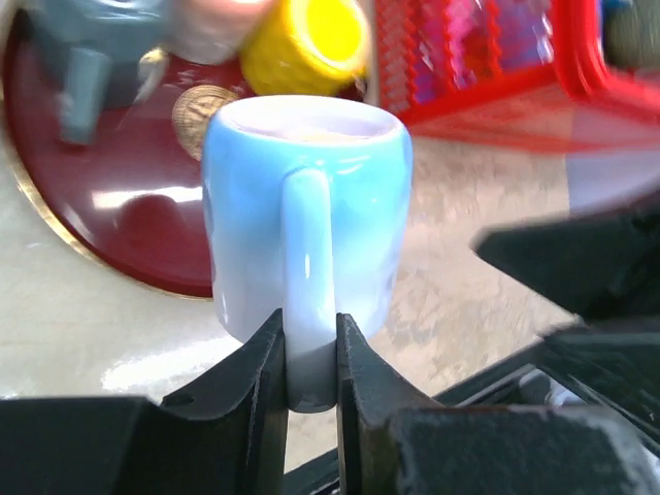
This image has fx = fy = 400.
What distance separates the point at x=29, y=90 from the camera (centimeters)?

27.8

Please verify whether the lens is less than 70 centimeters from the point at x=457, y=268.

Yes

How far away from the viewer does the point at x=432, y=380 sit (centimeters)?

50.5

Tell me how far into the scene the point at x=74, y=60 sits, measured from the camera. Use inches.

9.0

